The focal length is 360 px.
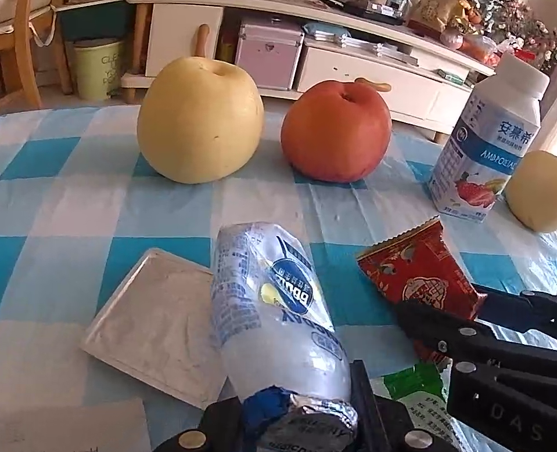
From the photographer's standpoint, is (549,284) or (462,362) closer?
(462,362)

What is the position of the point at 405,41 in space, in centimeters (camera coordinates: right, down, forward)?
(45.5, -72.0, 116.4)

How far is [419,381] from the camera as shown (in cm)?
14.1

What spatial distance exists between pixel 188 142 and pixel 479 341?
0.561 ft

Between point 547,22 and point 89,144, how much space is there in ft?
6.575

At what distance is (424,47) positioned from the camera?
117.4 cm

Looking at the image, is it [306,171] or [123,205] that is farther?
[306,171]

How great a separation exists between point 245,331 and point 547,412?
0.291 feet

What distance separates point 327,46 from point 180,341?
126.5cm

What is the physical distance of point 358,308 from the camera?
177mm

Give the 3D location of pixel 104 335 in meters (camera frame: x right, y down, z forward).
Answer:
(-0.074, 0.043, 0.132)

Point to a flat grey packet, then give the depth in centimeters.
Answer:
(158,328), 13.9 centimeters

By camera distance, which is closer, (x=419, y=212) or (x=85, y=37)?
(x=419, y=212)

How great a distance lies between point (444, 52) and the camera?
118.1 centimetres

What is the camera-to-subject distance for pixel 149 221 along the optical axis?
0.196 meters

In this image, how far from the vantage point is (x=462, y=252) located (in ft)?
0.756

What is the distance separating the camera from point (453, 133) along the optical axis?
25.1 centimetres

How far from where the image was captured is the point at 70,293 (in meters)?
0.152

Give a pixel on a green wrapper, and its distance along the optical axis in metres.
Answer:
(419,391), 0.136 metres
